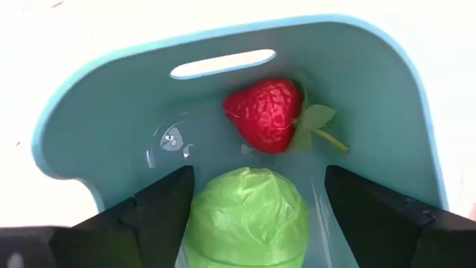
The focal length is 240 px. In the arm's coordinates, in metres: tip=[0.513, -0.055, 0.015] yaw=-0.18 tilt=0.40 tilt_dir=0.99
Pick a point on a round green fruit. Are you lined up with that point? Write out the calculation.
Round green fruit: at (245, 216)
Where the gripper would land: (262, 178)
Error right in the picture ~ -0.013 m
Error up in the picture ~ -0.009 m
Picture right, in the arm's axes = (cos(yaw), sin(yaw)) = (cos(-0.18), sin(-0.18)) = (0.984, -0.179)
Picture up, in the arm's axes = (-sin(yaw), cos(yaw)) = (0.179, 0.984)
Move = error right * picture right + error up * picture up = -0.013 * (0.984, -0.179) + (-0.009) * (0.179, 0.984) = (-0.014, -0.007) m
Goal = tip + move = (0.513, -0.055) + (-0.014, -0.007) = (0.499, -0.062) m
Distance to move = sqrt((-0.014)**2 + (-0.007)**2) = 0.016 m
Lined up (within 0.02 m)? 0.016 < 0.02, so yes
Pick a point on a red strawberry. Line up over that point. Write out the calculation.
Red strawberry: at (265, 112)
Where the gripper would land: (262, 178)
Error right in the picture ~ -0.002 m
Error up in the picture ~ 0.028 m
Picture right, in the arm's axes = (cos(yaw), sin(yaw)) = (cos(-0.18), sin(-0.18)) = (0.984, -0.179)
Picture up, in the arm's axes = (-sin(yaw), cos(yaw)) = (0.179, 0.984)
Move = error right * picture right + error up * picture up = -0.002 * (0.984, -0.179) + 0.028 * (0.179, 0.984) = (0.003, 0.028) m
Goal = tip + move = (0.513, -0.055) + (0.003, 0.028) = (0.516, -0.027) m
Distance to move = sqrt(0.003**2 + 0.028**2) = 0.028 m
Lined up already (within 0.02 m)? 0.028 >= 0.02, so no
